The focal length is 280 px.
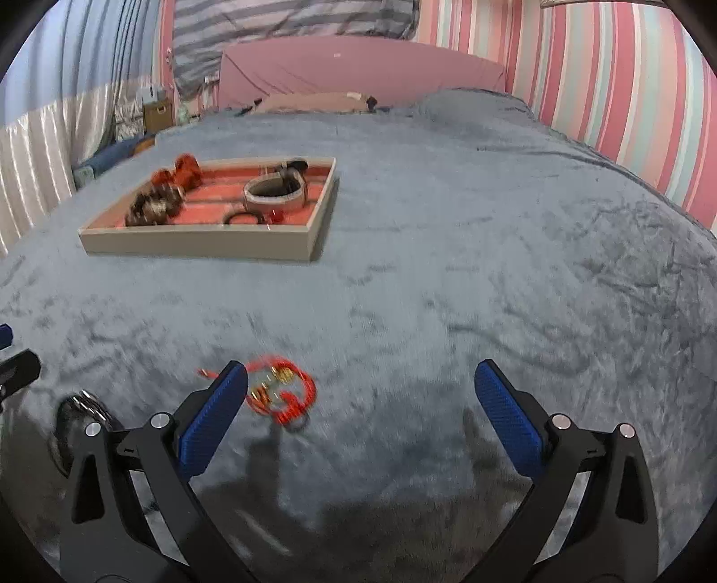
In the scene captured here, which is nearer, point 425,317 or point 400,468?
point 400,468

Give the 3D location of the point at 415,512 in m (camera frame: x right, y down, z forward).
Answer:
(0.028, 0.112, 0.101)

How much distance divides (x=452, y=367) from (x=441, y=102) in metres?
1.51

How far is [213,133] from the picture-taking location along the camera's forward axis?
80.3cm

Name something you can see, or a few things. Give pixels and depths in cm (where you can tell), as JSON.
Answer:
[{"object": "curtain", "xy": [27, 148]}, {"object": "grey blanket", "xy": [448, 269], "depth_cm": 24.3}, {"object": "red cord bracelet", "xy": [282, 395]}, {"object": "jewelry tray", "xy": [197, 242], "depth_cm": 22.5}]

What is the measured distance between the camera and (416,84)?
4.619ft

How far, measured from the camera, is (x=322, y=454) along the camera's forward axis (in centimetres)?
12.3

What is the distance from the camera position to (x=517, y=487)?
105 mm

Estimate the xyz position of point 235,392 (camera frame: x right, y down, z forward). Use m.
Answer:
(-0.048, 0.042, 0.096)

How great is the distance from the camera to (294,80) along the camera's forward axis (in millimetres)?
1408

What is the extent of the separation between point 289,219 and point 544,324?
278 millimetres

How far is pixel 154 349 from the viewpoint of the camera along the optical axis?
15.1 centimetres

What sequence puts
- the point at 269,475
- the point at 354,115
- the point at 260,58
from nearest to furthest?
the point at 269,475
the point at 354,115
the point at 260,58

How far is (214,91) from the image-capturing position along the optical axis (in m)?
1.48

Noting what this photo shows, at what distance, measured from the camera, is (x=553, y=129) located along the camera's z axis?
3.068 feet

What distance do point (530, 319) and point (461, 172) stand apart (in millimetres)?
398

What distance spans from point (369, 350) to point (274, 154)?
0.53 m

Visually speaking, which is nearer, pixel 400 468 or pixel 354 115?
pixel 400 468
